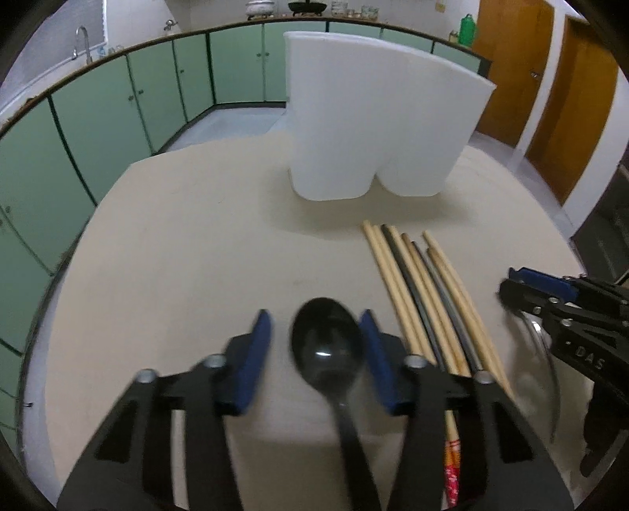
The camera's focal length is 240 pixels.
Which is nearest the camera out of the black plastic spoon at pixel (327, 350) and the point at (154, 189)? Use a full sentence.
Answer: Looking at the black plastic spoon at pixel (327, 350) and the point at (154, 189), what sits nearer the lens is the black plastic spoon at pixel (327, 350).
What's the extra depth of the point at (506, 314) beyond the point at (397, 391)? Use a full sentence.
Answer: The additional distance from the camera to the point at (506, 314), beyond the point at (397, 391), is 64 millimeters.
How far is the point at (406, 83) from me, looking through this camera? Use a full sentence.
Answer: The point at (406, 83) lies at roughly 94 millimeters from the camera.
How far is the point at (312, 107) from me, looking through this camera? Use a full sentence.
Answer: From where the picture was taken, the point at (312, 107) is about 113 millimeters away.
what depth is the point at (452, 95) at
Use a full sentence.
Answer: Relative to the camera, the point at (452, 95) sits at a depth of 104 millimeters.
